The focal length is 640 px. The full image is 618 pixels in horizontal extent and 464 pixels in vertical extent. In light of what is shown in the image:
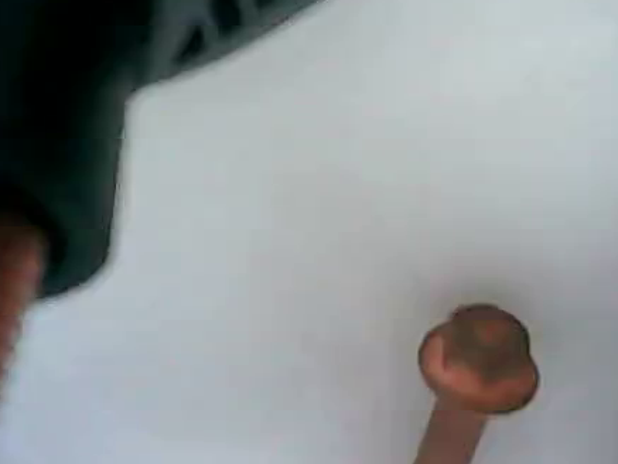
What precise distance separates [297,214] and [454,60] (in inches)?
1.52

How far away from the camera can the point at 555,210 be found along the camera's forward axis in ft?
0.371

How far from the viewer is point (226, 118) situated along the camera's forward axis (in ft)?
0.380

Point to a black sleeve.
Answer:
[2,77]

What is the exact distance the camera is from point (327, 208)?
0.389 ft

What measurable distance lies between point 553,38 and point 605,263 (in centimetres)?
4.2

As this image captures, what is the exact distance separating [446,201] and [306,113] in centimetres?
3.0

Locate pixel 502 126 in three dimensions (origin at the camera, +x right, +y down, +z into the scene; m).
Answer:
(0.033, -0.018, 0.109)

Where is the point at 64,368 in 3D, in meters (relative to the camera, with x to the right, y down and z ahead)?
(-0.049, 0.028, 0.132)

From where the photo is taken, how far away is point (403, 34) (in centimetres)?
10.5

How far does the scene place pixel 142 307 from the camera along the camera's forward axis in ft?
0.419

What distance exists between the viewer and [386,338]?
0.124 meters

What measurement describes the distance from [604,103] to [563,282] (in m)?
0.033

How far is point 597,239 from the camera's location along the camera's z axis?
11.4 centimetres

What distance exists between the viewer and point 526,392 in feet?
0.367
